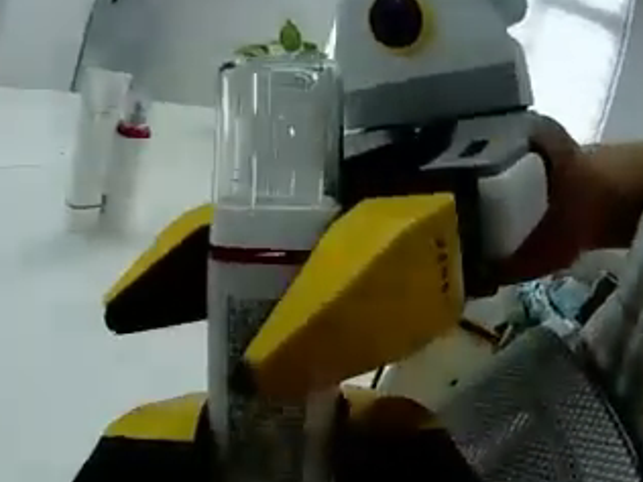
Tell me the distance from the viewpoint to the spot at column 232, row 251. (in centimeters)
8.1
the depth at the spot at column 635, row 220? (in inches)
7.3
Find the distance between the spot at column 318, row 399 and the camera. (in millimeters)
88
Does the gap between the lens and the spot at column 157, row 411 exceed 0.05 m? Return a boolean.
True
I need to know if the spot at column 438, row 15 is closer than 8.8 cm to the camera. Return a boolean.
False
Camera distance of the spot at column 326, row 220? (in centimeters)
8.3
